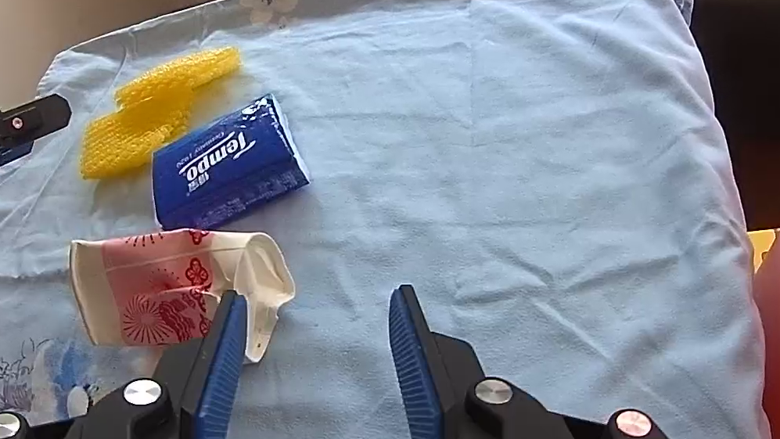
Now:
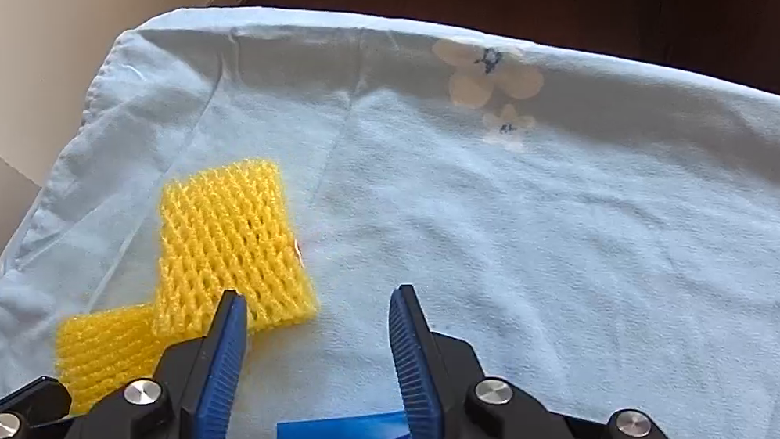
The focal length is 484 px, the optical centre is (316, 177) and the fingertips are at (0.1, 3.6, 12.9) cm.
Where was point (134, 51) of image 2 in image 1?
[68, 59]
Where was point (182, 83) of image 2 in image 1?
[101, 65]
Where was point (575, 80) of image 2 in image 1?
out of view
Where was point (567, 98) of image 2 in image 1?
[312, 1]
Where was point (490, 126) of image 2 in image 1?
[273, 29]
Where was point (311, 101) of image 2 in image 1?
[178, 51]
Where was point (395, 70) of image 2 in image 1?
[222, 19]
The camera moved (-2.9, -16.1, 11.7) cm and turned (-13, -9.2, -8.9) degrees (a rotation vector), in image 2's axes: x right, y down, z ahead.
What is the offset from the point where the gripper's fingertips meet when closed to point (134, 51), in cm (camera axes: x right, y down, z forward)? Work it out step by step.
Same point in image 1: (68, 59)
Lens distortion: too large to triangulate
Depth by eye ≈ 29.9 cm
Right of the camera ≈ -12.1 cm
Down from the camera ≈ -8.4 cm
Offset = (right, down, depth) − fingertips = (-12.1, -8.4, 29.9) − (0.1, 3.6, 12.9) = (-12.2, -12.0, 17.0) cm
Would the fingertips close on that exact spot? no
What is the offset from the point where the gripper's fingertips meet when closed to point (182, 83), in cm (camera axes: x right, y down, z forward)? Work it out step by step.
Same point in image 1: (101, 65)
Lens distortion: too large to triangulate
Depth by eye ≈ 27.2 cm
Right of the camera ≈ -7.8 cm
Down from the camera ≈ -5.5 cm
Offset = (right, down, depth) − fingertips = (-7.8, -5.5, 27.2) − (0.1, 3.6, 12.9) = (-7.9, -9.1, 14.3) cm
Would the fingertips close on that exact spot? no
